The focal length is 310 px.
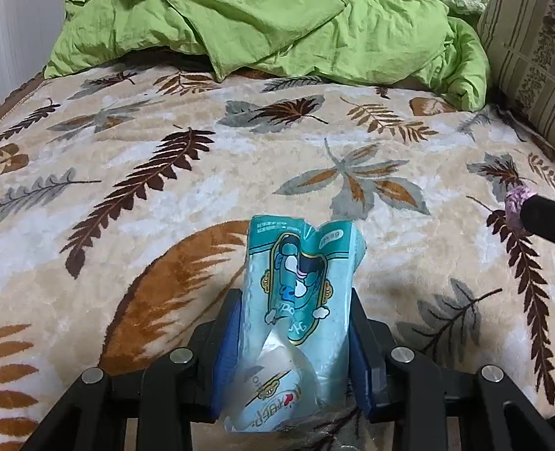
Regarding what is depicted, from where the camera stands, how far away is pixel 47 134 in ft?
1.10

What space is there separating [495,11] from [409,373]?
87.9cm

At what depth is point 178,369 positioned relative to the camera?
73mm

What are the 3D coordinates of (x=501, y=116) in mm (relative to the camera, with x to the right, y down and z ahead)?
(564, -273, 580)

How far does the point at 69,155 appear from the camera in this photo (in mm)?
298

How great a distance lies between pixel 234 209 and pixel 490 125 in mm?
581

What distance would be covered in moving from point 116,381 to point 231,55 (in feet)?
1.80

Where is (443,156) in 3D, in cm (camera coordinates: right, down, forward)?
(23.2, -9.7, 37.5)

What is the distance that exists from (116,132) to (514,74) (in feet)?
2.77

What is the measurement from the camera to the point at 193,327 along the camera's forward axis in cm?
16.9

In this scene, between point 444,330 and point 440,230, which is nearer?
point 444,330

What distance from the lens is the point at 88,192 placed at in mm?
252

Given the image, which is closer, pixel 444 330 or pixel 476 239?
pixel 444 330

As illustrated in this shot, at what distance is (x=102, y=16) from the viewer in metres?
0.46

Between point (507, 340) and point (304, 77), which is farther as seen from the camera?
point (304, 77)

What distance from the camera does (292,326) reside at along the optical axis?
96 millimetres

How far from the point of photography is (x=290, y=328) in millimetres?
95

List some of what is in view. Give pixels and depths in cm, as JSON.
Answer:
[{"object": "teal snack wrapper", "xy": [298, 299], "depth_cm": 10.2}, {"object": "green duvet", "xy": [269, 12], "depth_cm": 48.0}, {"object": "leaf-patterned blanket", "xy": [145, 195], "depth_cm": 25.8}]
